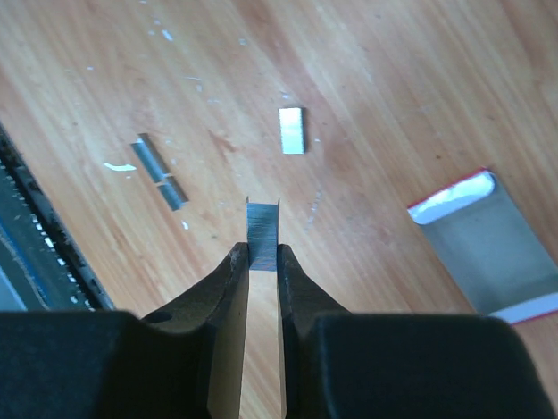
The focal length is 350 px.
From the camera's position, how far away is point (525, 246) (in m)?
0.157

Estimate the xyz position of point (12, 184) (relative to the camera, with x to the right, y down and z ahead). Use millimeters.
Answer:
(-272, -25, 349)

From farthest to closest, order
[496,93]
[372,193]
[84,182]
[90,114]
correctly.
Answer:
1. [84,182]
2. [90,114]
3. [372,193]
4. [496,93]

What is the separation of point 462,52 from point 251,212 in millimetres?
114

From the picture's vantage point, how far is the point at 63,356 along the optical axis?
1.22 inches

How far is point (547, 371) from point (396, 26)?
181 mm

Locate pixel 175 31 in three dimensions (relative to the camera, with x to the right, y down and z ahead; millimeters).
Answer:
(-63, -108, 209)

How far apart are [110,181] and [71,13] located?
122mm

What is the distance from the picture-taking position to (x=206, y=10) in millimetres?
196

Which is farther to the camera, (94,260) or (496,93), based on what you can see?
(94,260)

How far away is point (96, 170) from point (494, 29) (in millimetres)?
278

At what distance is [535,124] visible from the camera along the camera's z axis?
0.144m

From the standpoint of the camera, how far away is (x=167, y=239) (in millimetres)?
267

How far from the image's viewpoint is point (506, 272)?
16.4 cm

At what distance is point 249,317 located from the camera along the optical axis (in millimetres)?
251

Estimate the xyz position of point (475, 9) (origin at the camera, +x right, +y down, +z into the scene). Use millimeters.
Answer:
(81, -83, 141)

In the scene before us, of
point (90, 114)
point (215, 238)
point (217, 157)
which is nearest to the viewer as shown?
point (217, 157)

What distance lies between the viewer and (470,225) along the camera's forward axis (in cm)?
16.5

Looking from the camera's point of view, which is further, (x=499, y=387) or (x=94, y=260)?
(x=94, y=260)

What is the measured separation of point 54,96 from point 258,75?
0.191 metres

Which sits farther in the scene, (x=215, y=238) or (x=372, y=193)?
(x=215, y=238)

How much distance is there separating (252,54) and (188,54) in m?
0.045

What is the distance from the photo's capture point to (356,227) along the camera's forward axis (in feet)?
0.636
